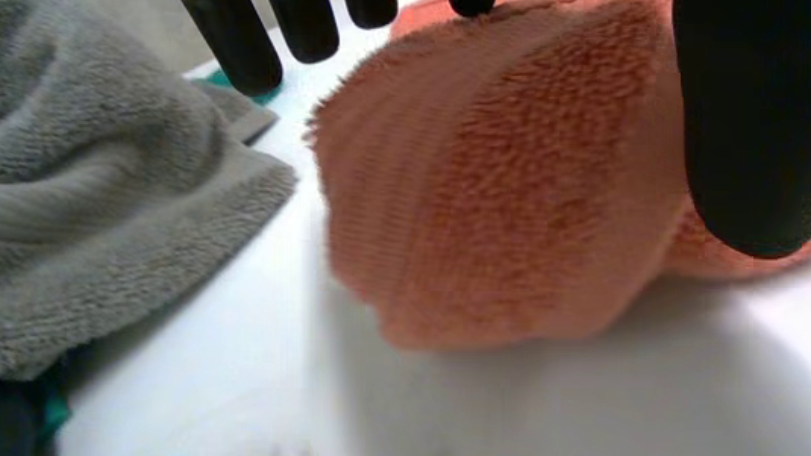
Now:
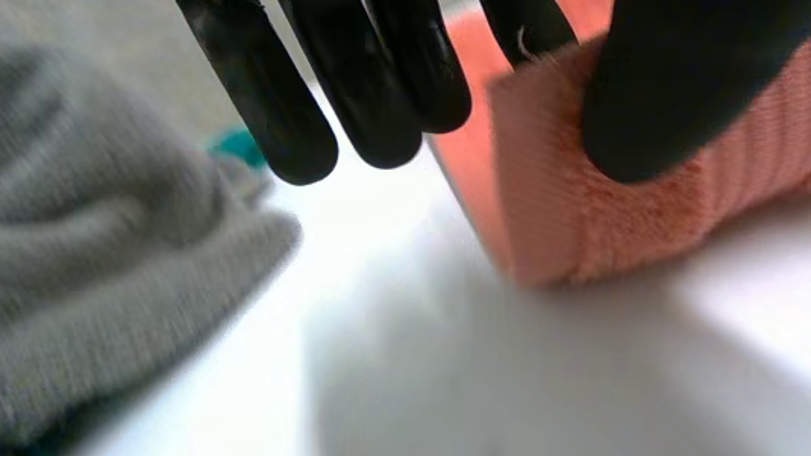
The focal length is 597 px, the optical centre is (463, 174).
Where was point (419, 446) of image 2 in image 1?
[377, 435]
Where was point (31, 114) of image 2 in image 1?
[26, 59]
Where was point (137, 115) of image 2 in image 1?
[129, 65]
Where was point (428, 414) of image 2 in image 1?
[389, 403]
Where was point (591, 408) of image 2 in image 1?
[538, 423]
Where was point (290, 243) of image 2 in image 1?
[285, 193]
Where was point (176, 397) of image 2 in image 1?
[168, 349]
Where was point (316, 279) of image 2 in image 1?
[305, 237]
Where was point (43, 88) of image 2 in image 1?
[35, 33]
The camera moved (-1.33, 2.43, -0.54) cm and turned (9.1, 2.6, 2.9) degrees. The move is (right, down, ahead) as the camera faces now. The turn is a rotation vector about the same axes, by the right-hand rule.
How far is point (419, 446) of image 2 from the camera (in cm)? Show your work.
Same point in image 1: (377, 435)
Lens distortion: small
Without the rotation = (377, 435) rotated by (-9.1, -2.6, -2.9) degrees = (357, 565)
Shift in y = 565 - 446 = 119 px
Pixels from centre = 565 - 174 = 391 px
Depth = (focal length * move down - pixels from centre * move ahead) / shift = (597 * 2.43 - 391 * (-0.54)) / 119 = (1450.71 - (-211.14)) / 119 = 1661.85 / 119 = 14.0 cm
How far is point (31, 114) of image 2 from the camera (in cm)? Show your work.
Same point in image 1: (26, 59)
Lens distortion: small
Without the rotation = (26, 59) rotated by (-9.1, -2.6, -2.9) degrees = (-13, 176)
Shift in y = 176 - 114 = 62 px
Pixels from centre = 176 - 174 = 2 px
Depth = (focal length * move down - pixels from centre * move ahead) / shift = (597 * 2.43 - 2 * (-0.54)) / 62 = (1450.71 - (-1.08)) / 62 = 1451.79 / 62 = 23.4 cm
